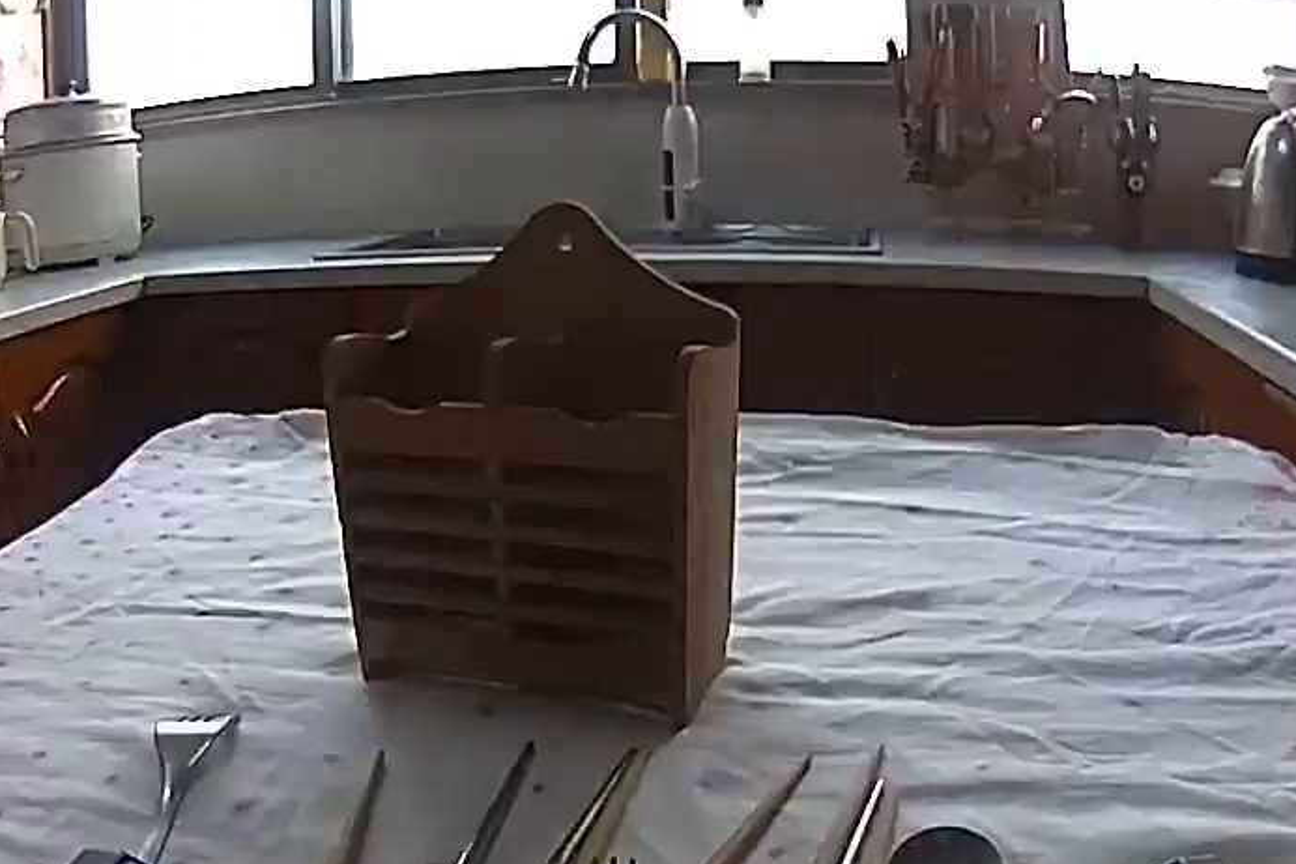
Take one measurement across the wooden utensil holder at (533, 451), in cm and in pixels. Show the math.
Physical size ≈ 19.1 cm
Opposite edges: (521, 689), (538, 212)
Size in the image = √((538 - 521)² + (689 - 212)²) = 477 px
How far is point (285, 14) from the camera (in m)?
2.17
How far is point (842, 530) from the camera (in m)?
0.61
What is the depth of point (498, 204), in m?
2.08
